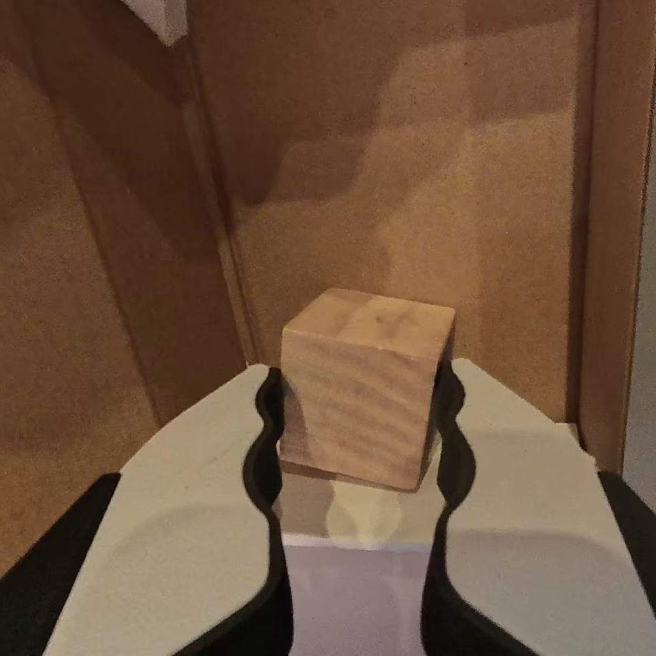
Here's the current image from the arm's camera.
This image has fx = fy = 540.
The depth of the spot at (639, 582) is 6.5 centimetres.
Measured from the camera, the spot at (366, 418) is 13.5 centimetres away.
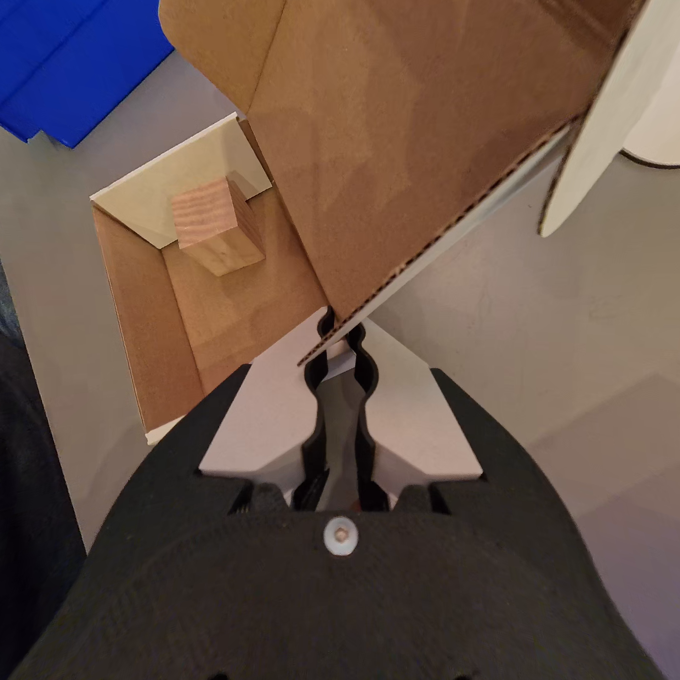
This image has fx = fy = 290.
The depth of the spot at (65, 585) is 19.2 centimetres.
Measured from the camera, the spot at (305, 166) is 13.2 centimetres away.
